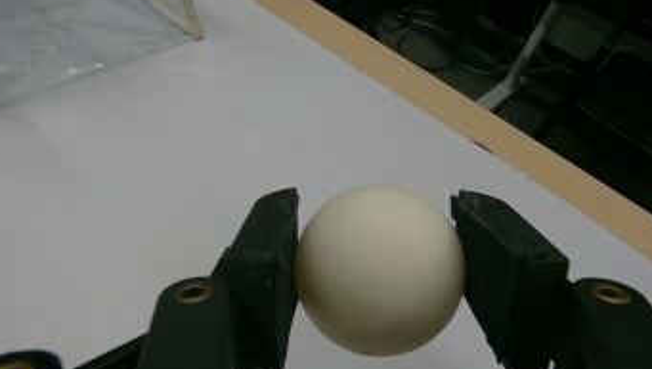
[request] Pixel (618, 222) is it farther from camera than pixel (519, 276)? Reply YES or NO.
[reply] YES
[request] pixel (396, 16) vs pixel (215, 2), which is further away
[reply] pixel (396, 16)
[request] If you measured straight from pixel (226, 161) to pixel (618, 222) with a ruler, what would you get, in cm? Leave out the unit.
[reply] 36.2
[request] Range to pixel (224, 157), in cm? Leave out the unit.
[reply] 32.1
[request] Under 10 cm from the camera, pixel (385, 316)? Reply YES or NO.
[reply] YES
